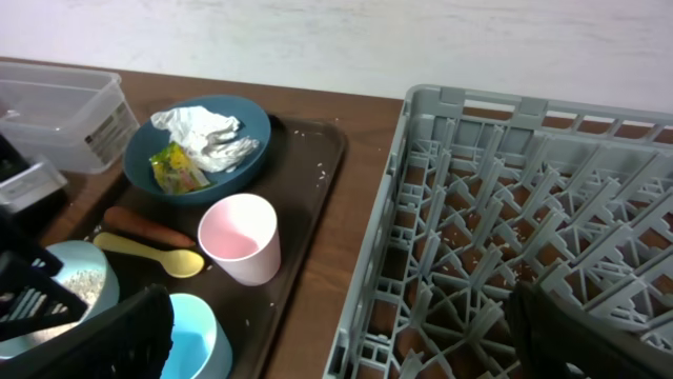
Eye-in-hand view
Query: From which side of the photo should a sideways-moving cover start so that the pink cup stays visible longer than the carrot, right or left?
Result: left
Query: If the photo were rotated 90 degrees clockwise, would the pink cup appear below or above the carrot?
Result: below
